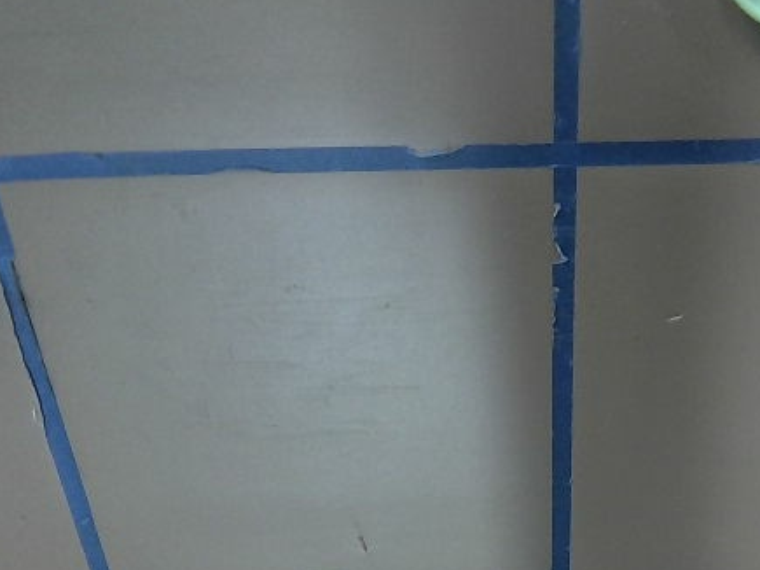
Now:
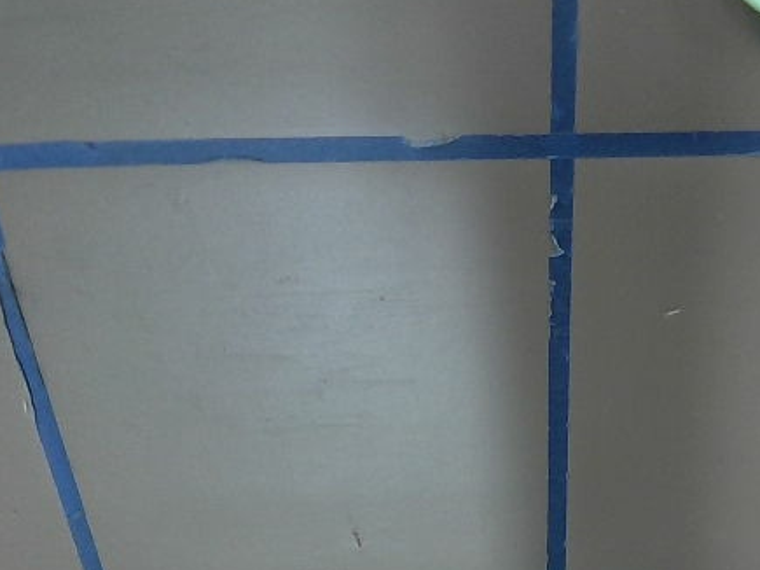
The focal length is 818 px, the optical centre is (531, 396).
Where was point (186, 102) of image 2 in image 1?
[193, 113]
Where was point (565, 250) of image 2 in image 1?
[568, 258]
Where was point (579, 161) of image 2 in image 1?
[581, 170]
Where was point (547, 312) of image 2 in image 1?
[550, 318]
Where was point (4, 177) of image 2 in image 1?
[14, 188]
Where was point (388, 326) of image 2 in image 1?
[393, 333]
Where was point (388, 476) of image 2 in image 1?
[393, 481]
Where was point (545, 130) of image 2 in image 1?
[548, 139]
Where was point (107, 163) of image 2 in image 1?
[115, 174]
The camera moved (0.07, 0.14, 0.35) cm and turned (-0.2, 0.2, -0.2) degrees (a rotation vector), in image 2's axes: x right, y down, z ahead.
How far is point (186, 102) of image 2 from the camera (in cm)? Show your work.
Same point in image 1: (193, 113)
Lens distortion: small
Without the rotation = (193, 113) rotated by (0.2, -0.2, 0.2) degrees = (190, 108)
Parallax in y = 108 - 102 = 6 px, too small to triangulate
Depth by eye ≈ 32.0 cm
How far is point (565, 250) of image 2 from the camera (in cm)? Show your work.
Same point in image 1: (568, 258)
Lens distortion: small
Without the rotation = (568, 258) rotated by (0.2, -0.2, 0.2) degrees = (566, 255)
Parallax in y = 255 - 250 = 5 px, too small to triangulate
Depth by eye ≈ 35.3 cm
